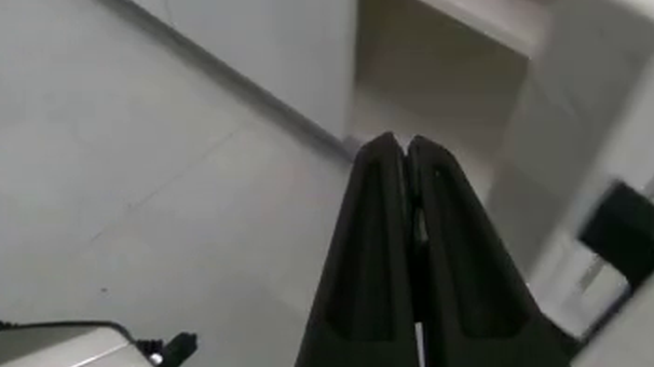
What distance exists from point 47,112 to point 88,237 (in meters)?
0.29

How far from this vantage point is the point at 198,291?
2.896 ft

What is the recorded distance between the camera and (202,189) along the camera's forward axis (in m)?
0.98

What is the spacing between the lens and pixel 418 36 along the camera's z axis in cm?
98.6

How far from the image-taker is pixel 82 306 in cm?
87.4

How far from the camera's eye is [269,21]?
85.1 cm

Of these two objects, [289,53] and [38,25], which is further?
[38,25]

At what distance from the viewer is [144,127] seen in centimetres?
106.5

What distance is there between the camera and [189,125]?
1.06 meters

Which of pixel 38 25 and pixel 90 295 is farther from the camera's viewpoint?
pixel 38 25

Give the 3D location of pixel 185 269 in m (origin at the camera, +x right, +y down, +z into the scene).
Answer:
(-0.203, 0.125, 0.903)

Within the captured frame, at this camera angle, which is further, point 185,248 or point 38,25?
point 38,25

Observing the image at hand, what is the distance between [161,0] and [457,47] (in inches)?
20.18

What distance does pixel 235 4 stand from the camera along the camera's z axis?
35.13 inches

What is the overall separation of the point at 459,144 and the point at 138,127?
0.55 metres

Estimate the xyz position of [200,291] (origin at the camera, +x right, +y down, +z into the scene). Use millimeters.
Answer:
(-177, 154, 883)

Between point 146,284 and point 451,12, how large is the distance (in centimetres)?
56.7

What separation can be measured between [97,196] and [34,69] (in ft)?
1.12

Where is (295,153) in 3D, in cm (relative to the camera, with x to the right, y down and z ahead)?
(-5.0, -4.8, 101.8)

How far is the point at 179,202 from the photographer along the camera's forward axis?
0.97 metres

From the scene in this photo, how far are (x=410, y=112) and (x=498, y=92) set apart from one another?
5.43 inches
